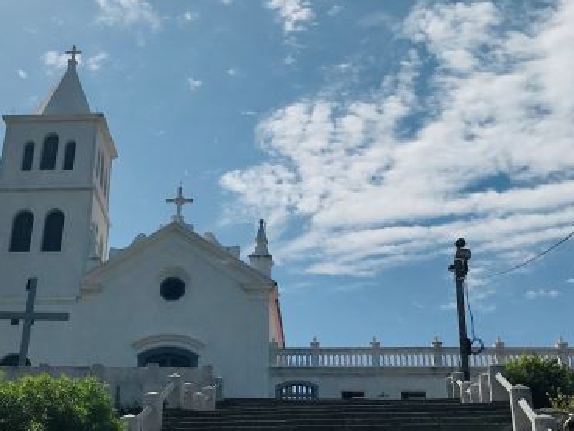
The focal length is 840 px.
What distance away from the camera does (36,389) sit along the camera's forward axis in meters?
14.4

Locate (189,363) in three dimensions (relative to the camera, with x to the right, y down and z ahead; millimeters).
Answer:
(-3547, 5314, 30138)

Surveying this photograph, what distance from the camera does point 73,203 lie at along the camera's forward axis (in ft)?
116

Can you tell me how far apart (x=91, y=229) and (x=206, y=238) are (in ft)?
19.3

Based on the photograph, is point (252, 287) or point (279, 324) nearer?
point (252, 287)

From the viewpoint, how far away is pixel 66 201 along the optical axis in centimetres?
3537

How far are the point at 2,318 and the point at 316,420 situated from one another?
17374 millimetres

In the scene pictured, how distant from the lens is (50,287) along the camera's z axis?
3365 cm

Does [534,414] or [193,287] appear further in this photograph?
[193,287]

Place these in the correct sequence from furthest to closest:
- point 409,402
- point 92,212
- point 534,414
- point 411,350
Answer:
point 92,212 > point 411,350 > point 409,402 > point 534,414

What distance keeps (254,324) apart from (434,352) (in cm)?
619

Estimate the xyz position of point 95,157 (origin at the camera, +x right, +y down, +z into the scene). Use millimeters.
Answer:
(-8543, -2548, 36825)

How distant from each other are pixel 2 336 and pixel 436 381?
16.4 meters

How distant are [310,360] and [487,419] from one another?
11827 mm

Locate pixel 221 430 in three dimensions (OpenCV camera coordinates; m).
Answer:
(-1.43, 4.61, 18.14)

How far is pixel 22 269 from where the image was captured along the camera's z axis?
33.9 m

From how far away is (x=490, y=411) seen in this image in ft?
60.6

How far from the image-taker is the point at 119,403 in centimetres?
2360

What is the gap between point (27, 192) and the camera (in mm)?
35682

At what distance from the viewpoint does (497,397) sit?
20194 mm

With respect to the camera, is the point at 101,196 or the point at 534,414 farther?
the point at 101,196

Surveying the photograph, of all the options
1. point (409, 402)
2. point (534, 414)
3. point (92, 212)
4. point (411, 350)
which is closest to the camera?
point (534, 414)

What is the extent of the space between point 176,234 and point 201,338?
4231mm
